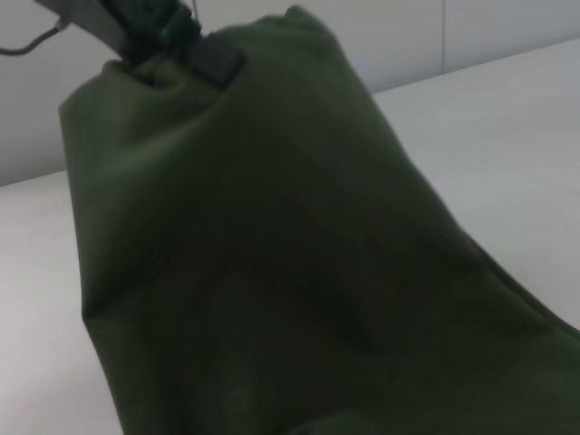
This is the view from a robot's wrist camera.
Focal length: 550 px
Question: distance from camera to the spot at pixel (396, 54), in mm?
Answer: 829

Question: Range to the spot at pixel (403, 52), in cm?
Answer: 83.2

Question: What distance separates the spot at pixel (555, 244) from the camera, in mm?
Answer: 383

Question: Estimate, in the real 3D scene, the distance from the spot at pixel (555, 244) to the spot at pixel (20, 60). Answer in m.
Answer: 0.574

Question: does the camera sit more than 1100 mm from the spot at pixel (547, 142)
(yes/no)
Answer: no

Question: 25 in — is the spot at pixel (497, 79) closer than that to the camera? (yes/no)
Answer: no

